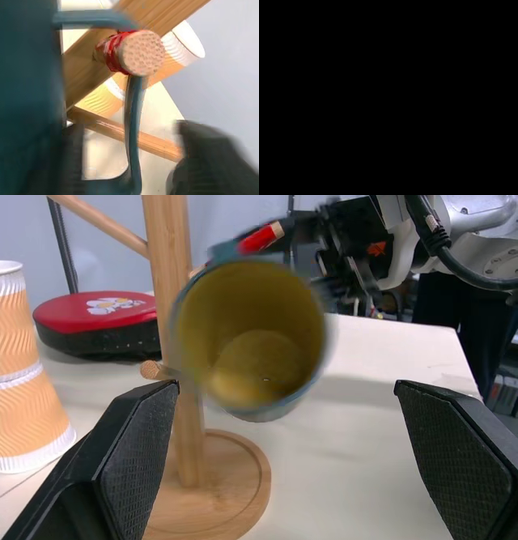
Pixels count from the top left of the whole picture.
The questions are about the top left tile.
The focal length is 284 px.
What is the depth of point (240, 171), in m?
0.066
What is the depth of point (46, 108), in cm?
8.3
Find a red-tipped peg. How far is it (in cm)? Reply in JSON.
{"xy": [137, 53], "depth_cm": 7.8}
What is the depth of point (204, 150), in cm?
7.3
